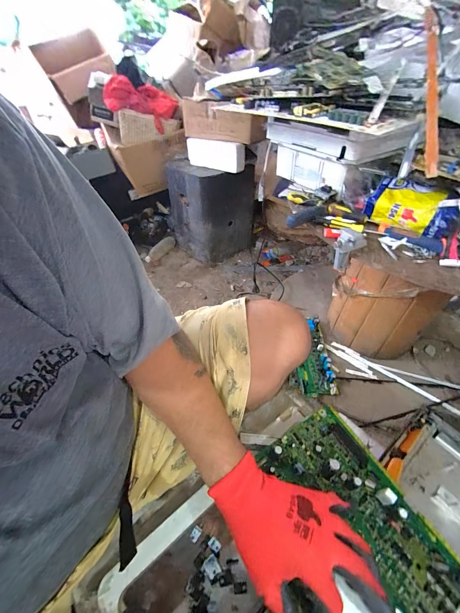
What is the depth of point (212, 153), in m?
1.054
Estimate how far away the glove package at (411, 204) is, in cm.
53.8
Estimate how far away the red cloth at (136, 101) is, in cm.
114.0
